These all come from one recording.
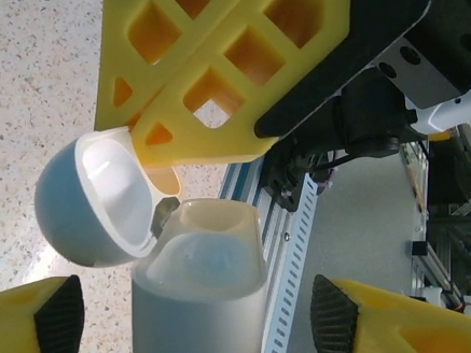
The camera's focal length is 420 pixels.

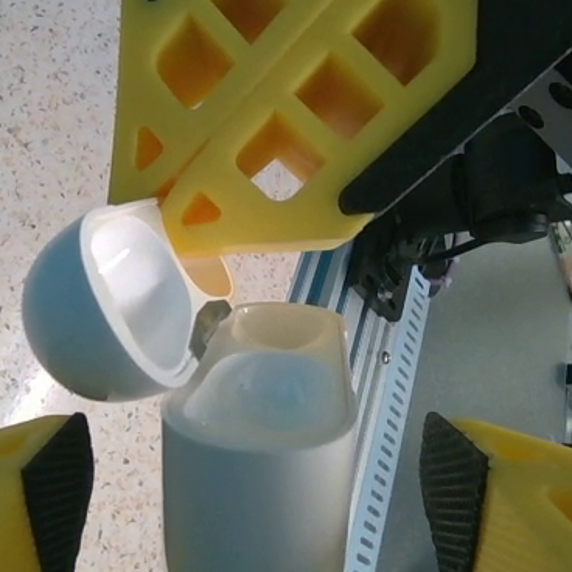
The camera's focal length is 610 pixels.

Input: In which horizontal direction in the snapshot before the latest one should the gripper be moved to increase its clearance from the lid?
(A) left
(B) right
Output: B
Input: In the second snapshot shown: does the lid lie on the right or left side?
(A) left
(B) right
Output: A
